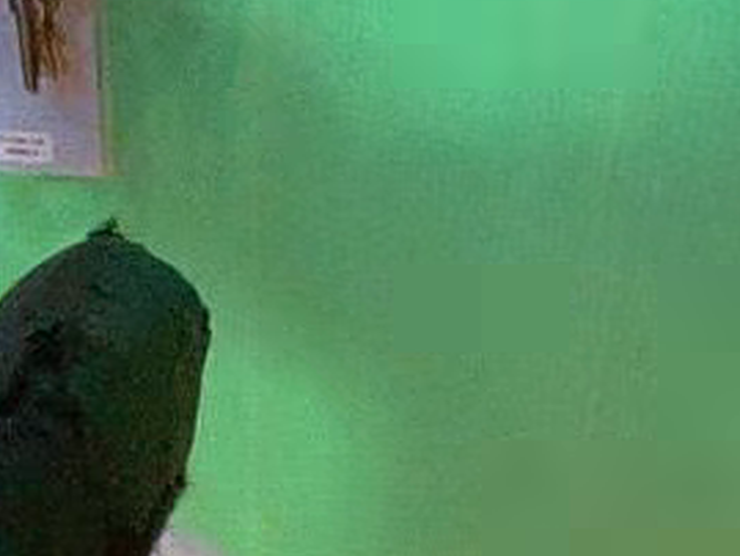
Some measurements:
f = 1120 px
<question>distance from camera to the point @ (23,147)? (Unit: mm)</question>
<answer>approx. 387 millimetres</answer>
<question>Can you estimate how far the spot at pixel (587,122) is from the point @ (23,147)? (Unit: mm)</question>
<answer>approx. 213 millimetres</answer>
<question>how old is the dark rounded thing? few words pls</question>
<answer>Can't tell from a photo.</answer>
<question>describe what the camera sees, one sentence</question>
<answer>A dark, rounded object with a rough surface sticks up at the lower left against a blurry green background, with part of a pale picture or card with a small white label at the top left.</answer>
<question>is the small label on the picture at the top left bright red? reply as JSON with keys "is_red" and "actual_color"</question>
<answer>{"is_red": false, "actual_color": "white"}</answer>
